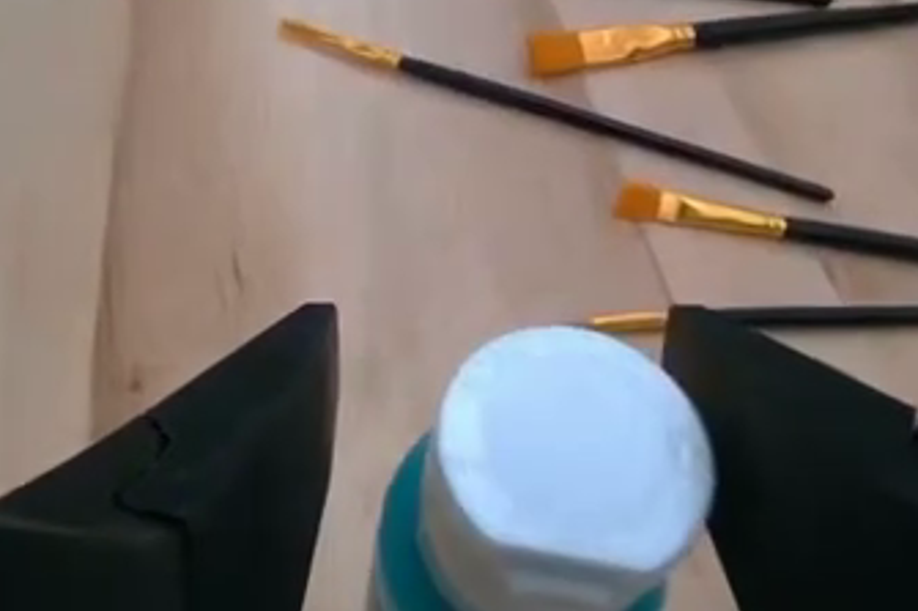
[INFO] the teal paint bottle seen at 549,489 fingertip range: 0.030 m.
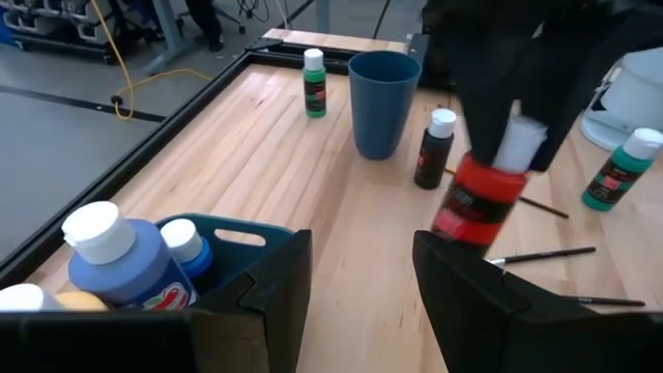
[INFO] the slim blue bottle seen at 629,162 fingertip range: 0.386 m.
